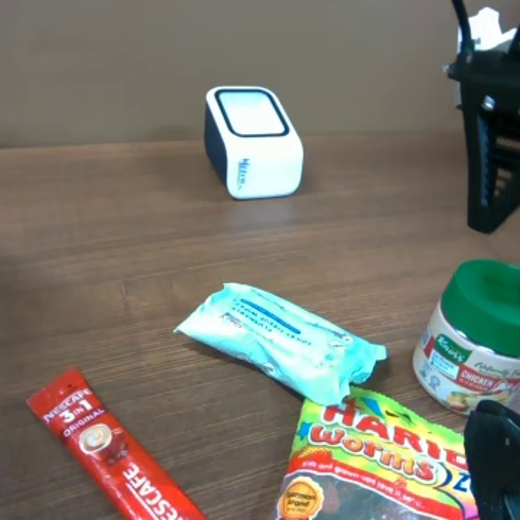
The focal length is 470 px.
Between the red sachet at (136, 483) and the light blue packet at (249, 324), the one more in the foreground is the red sachet.
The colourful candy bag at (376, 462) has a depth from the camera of 9.6 in.
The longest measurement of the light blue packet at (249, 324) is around 4.8 in.
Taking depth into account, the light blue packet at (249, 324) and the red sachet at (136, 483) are 4.9 in apart.
